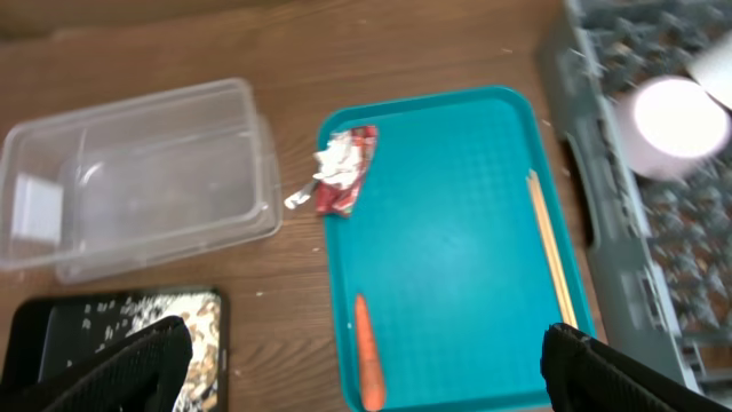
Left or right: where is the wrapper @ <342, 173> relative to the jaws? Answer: Left.
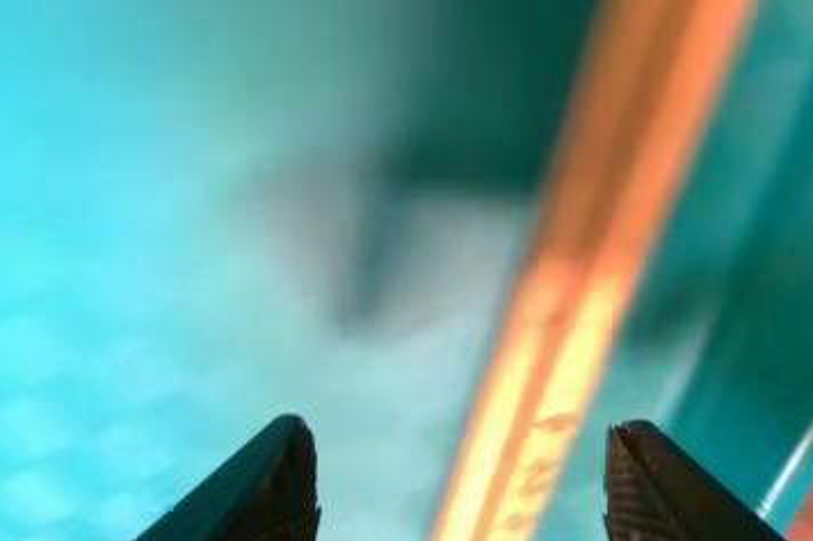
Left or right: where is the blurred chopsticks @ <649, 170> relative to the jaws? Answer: Right.
